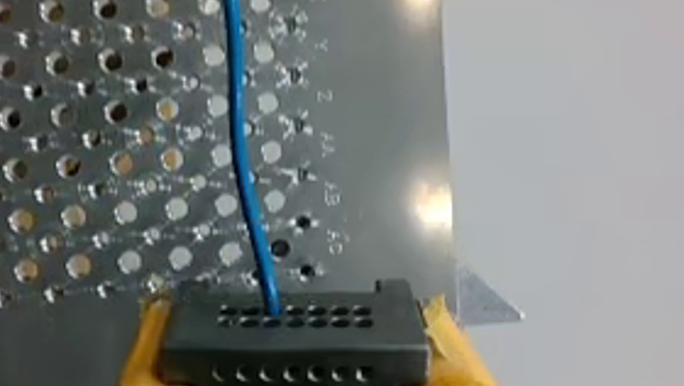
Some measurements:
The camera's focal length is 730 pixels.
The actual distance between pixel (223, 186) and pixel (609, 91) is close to 17.4 cm.
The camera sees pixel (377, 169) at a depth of 30.0 cm.
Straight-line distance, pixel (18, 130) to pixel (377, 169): 14.2 cm.
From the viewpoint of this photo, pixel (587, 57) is 33.2 cm away.
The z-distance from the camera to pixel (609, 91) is 33.5 cm.
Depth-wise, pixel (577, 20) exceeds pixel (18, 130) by 5.2 cm.
